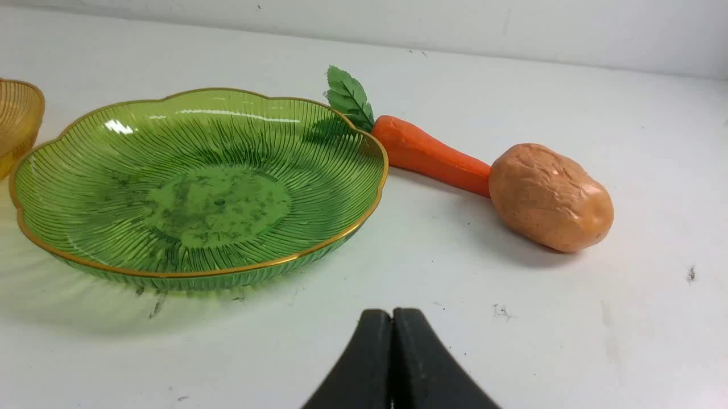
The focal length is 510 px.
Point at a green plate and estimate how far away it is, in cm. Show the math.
Position in the image: (69, 187)
Edge pixels: (17, 222), (387, 159)
Size in the image = sqrt((387 - 17)**2 + (222 - 159)**2) = 375 px
True size ~ 24.3 cm
Distance = focal length * true size / size in the image = 510 * 24.3 / 375 = 33.0 cm
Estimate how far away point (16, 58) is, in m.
0.602
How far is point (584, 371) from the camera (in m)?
0.298
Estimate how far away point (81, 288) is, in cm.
32.0
